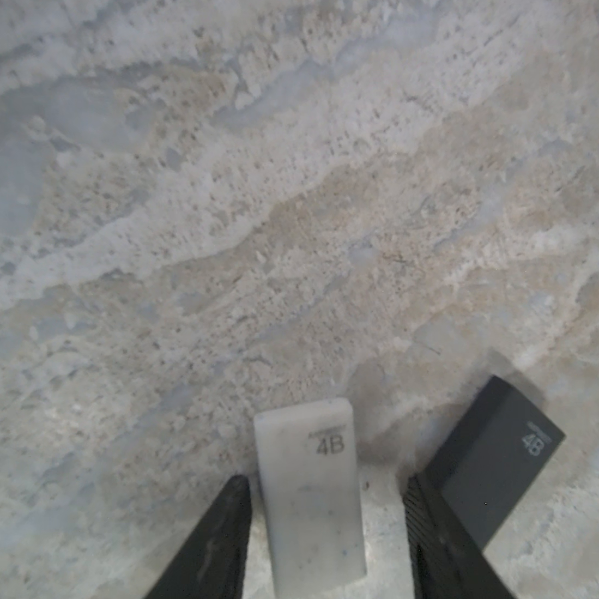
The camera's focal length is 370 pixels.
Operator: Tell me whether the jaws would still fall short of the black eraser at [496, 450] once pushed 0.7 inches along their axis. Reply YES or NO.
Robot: NO
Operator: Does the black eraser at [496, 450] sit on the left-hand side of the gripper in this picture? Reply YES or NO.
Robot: NO
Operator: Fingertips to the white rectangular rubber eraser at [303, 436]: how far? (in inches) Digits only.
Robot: 0.7
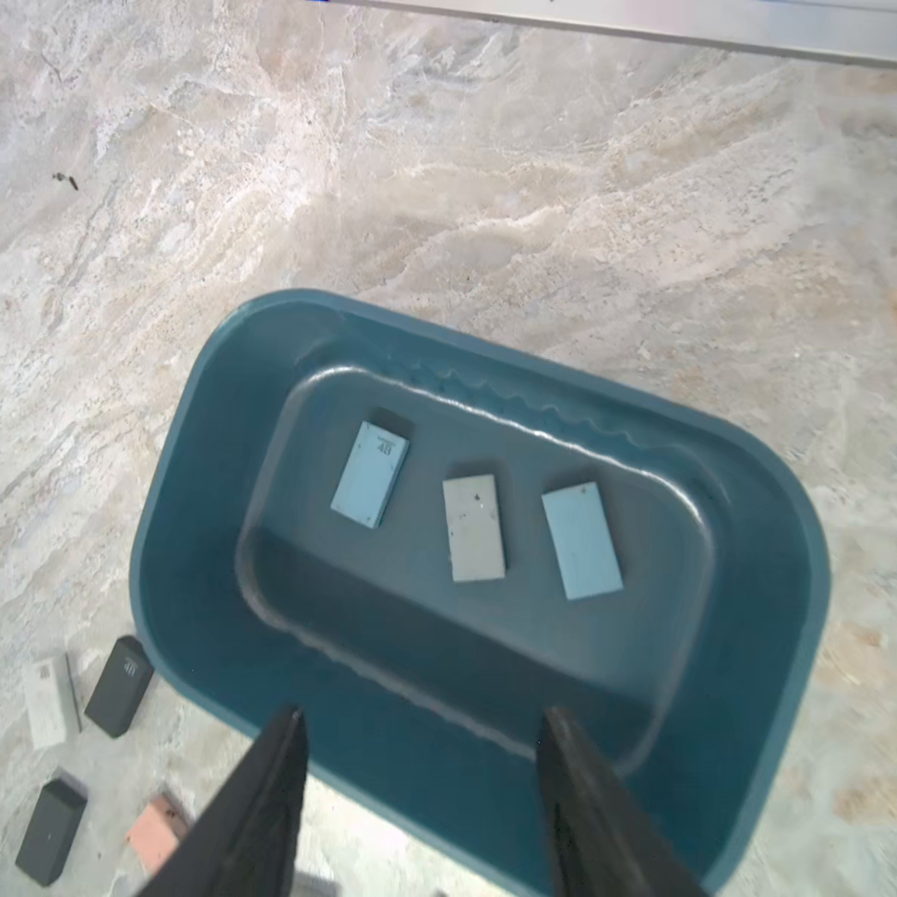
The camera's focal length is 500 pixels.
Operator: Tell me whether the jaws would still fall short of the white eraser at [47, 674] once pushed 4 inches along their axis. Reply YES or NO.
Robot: YES
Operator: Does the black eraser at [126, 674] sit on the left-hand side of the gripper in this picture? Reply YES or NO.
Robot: YES
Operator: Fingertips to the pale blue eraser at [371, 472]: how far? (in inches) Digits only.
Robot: 6.3
